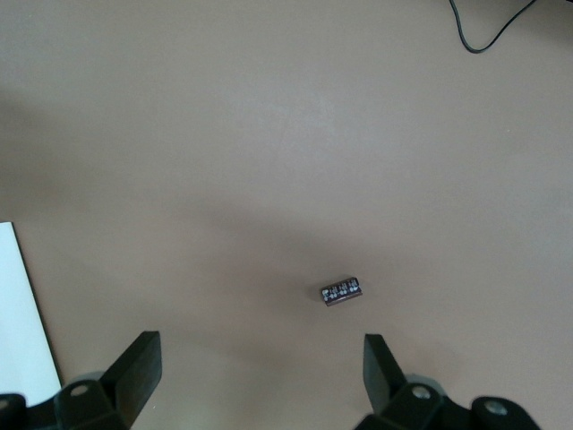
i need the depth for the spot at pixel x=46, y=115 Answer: 0.560 m
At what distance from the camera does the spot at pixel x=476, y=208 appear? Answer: 0.554 m
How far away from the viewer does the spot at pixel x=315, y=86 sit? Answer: 0.538 m
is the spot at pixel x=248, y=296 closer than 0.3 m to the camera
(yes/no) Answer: No
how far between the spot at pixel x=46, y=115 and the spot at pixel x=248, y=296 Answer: 0.446 m
